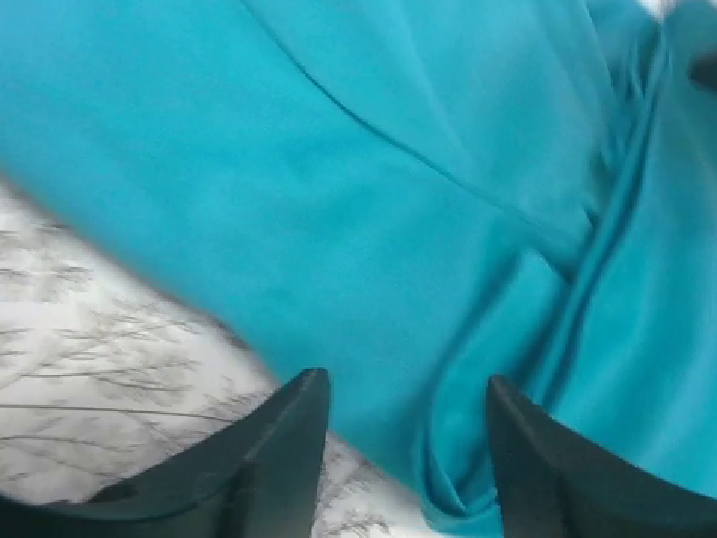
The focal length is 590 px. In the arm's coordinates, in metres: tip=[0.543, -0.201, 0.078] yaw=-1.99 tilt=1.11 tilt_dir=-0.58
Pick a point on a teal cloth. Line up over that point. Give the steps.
Teal cloth: at (438, 168)
Spot straight below the gripper: (361, 395)
Offset right in the image ≈ 0.022 m
Offset up in the image ≈ 0.076 m
Image right, in the arm's axes = (cos(yaw), sin(yaw)) = (cos(-1.99), sin(-1.99)) = (-0.407, -0.913)
Image up, in the arm's axes = (-sin(yaw), cos(yaw)) = (0.913, -0.407)
Move = offset right · image right + offset up · image up = 0.022 · (-0.407, -0.913) + 0.076 · (0.913, -0.407) = (0.060, -0.051) m
New position = tip + move = (0.543, -0.201) + (0.060, -0.051) = (0.603, -0.252) m
Distance to move = √(0.060² + (-0.051)²) = 0.079 m
Lined up before the move (within 0.02 m)? 0.079 ≥ 0.02, so no
